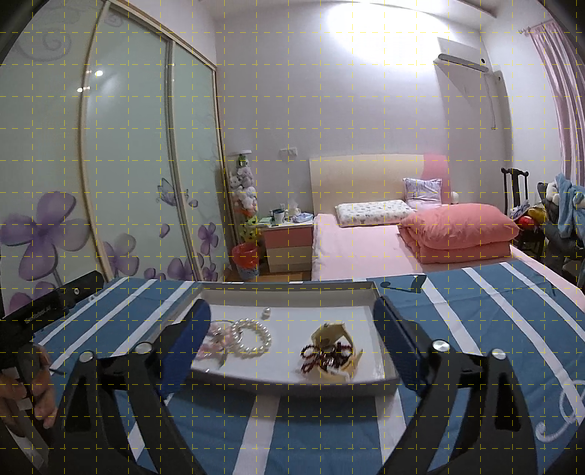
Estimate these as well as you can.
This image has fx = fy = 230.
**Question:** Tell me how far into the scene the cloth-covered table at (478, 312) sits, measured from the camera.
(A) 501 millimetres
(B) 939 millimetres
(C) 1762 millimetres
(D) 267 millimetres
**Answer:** (D)

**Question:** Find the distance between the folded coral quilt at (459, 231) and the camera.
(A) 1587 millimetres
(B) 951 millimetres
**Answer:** (B)

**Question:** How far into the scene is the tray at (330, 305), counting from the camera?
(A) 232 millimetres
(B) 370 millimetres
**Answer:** (B)

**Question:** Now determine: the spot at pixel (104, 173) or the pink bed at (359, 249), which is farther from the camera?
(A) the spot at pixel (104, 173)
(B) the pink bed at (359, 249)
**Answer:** (B)

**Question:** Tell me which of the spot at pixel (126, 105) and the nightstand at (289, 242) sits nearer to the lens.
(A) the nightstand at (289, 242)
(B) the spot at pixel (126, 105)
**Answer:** (B)

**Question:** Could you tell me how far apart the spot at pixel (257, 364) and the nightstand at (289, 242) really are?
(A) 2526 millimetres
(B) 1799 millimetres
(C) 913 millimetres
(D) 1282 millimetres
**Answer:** (B)

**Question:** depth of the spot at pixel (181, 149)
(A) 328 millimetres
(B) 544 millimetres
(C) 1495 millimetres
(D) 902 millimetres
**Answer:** (C)

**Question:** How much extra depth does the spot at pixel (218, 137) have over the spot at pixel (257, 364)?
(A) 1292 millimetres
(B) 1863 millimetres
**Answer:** (B)

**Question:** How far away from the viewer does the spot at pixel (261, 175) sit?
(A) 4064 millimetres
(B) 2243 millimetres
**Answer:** (B)

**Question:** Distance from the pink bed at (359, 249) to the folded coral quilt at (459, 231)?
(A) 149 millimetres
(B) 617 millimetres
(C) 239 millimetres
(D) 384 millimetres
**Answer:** (B)

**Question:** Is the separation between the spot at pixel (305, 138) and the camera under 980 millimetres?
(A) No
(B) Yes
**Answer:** (A)

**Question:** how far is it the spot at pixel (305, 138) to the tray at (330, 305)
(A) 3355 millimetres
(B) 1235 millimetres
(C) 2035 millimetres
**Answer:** (C)

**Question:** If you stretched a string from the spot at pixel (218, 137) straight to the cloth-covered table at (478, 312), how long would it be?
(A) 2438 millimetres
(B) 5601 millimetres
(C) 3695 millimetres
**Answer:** (A)

